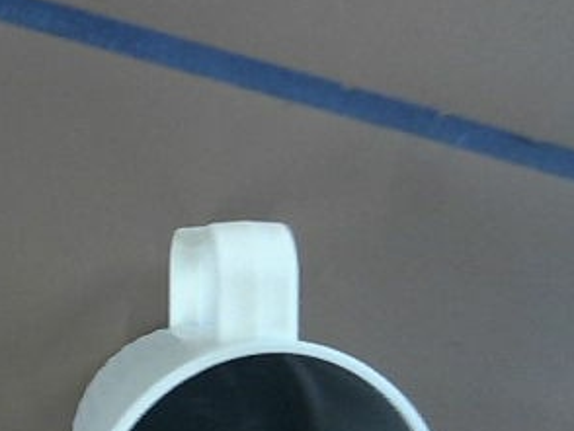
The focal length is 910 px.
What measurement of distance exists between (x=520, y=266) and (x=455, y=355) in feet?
0.113

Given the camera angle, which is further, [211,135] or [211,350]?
[211,135]

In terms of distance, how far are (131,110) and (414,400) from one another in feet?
0.405

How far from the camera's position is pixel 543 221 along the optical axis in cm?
29.6

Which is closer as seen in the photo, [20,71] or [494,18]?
[20,71]

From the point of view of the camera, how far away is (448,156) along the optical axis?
0.288m

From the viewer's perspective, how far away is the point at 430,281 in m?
0.286

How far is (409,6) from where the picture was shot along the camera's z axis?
28.6 cm

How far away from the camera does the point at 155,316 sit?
0.866 ft

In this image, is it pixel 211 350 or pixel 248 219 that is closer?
pixel 211 350

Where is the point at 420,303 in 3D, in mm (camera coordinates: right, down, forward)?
(41, 27, 285)

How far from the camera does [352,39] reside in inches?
11.07

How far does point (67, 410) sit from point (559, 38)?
7.41 inches

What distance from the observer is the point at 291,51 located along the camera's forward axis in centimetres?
27.6

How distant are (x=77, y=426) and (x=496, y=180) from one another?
0.148 m

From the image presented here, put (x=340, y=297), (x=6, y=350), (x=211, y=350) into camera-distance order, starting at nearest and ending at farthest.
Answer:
(x=211, y=350) → (x=6, y=350) → (x=340, y=297)

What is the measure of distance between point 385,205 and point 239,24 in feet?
0.229

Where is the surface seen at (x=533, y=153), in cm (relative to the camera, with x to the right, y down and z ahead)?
(7.5, -1.9, 29.5)

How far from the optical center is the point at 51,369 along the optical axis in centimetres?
25.6

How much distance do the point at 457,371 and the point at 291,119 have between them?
3.67 inches

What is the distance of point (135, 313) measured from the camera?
0.263 metres

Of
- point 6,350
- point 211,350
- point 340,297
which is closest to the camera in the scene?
point 211,350

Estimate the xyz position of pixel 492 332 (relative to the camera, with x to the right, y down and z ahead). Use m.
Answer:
(0.064, 0.037, 0.291)
